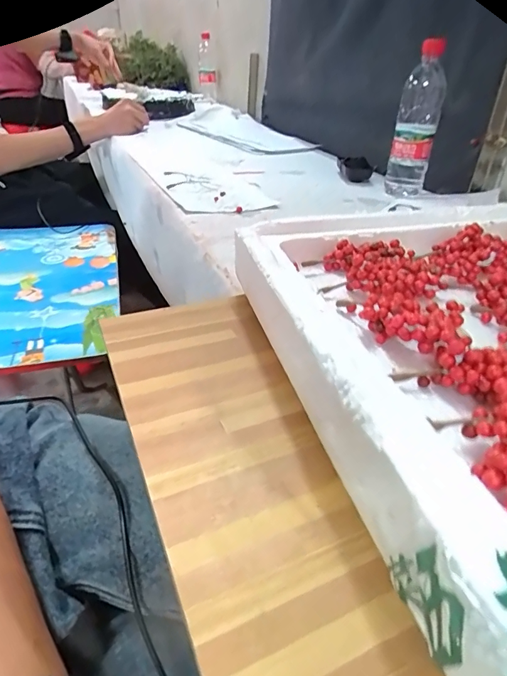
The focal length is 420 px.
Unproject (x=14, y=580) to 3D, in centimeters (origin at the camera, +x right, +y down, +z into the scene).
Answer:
(-14.7, 14.9, 25.8)

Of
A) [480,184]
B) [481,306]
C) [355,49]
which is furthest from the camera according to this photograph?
[355,49]

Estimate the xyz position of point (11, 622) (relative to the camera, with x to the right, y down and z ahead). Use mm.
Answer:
(-139, 163, 241)

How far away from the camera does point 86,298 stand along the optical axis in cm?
80.3

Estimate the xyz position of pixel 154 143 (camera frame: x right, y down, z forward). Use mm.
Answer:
(-277, -545, 1181)

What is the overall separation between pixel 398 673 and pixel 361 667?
0.012 meters

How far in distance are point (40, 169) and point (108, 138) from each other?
0.730 ft

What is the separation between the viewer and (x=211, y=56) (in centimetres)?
162.5

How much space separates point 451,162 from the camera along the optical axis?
2.381ft

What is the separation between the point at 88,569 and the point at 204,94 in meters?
1.818

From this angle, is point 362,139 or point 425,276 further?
point 362,139

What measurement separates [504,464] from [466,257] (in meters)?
0.214

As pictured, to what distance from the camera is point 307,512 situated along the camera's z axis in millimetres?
188

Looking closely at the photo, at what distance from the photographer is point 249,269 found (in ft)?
1.016

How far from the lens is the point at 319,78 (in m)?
1.043

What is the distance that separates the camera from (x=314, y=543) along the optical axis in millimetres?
177

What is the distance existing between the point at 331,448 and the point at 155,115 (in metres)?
1.316

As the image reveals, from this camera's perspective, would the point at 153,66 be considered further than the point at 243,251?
Yes

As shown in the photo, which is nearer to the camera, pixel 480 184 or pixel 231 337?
pixel 231 337

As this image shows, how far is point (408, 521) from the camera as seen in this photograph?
0.134m

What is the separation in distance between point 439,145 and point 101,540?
0.767m

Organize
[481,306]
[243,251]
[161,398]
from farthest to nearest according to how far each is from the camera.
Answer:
1. [243,251]
2. [481,306]
3. [161,398]

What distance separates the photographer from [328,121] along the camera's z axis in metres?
1.044
